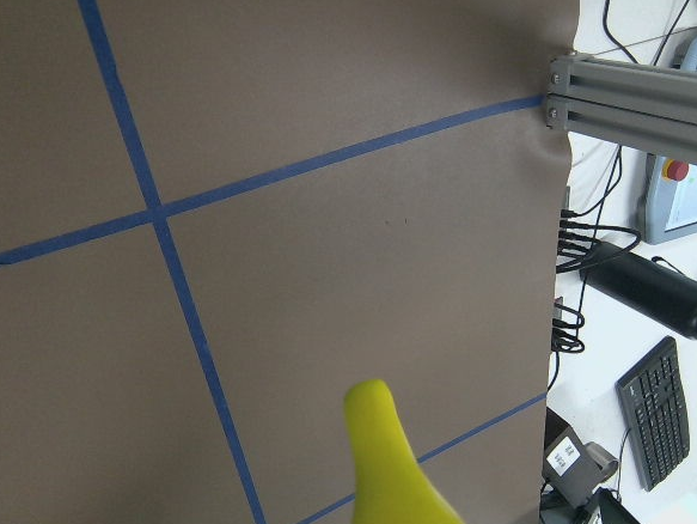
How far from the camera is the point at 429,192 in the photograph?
51.1 centimetres

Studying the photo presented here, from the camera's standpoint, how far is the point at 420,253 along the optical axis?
0.535 metres

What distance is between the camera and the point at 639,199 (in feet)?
2.714

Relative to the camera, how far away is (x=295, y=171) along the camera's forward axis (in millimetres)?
440

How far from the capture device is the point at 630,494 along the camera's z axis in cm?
127.7

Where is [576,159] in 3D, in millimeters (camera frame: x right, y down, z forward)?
(305, -137, 739)

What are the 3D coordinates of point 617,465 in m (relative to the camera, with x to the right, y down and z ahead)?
(0.519, 0.394, 1.060)

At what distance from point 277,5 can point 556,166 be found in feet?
1.091

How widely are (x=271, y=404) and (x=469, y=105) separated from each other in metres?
0.329

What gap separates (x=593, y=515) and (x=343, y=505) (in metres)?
0.681

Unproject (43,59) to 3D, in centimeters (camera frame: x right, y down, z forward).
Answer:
(-18.3, -12.2, 33.5)

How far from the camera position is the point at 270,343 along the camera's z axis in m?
0.497

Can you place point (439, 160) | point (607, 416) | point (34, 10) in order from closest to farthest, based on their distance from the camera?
point (34, 10), point (439, 160), point (607, 416)

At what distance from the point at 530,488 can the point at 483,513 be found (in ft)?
0.287

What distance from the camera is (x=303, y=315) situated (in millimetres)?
500

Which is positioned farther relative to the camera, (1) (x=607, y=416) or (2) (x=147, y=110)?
(1) (x=607, y=416)

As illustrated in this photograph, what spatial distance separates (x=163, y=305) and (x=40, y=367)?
0.096 meters

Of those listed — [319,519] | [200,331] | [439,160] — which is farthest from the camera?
[319,519]

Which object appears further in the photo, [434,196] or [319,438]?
[319,438]

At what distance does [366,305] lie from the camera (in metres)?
0.531

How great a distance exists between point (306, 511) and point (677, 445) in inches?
40.57

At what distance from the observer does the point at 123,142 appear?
0.375m

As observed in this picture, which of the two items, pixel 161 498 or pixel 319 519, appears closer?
pixel 161 498
